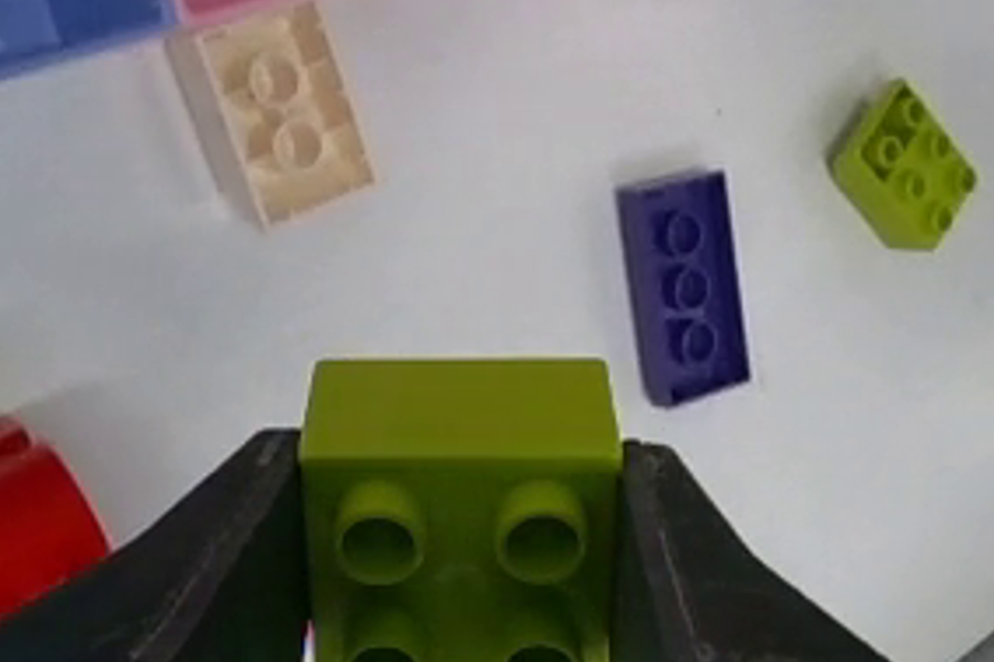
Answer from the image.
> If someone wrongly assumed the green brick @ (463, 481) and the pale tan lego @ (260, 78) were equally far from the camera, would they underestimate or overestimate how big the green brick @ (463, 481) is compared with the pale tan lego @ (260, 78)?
overestimate
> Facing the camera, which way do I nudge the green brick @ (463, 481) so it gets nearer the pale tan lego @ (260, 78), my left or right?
right
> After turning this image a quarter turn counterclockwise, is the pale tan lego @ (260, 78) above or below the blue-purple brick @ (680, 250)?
below
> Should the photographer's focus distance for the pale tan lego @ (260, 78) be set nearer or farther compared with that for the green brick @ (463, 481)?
farther
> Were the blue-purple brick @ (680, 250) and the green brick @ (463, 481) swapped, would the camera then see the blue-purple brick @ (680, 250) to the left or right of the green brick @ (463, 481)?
left
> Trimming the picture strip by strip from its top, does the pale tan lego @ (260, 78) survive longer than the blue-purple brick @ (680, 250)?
no
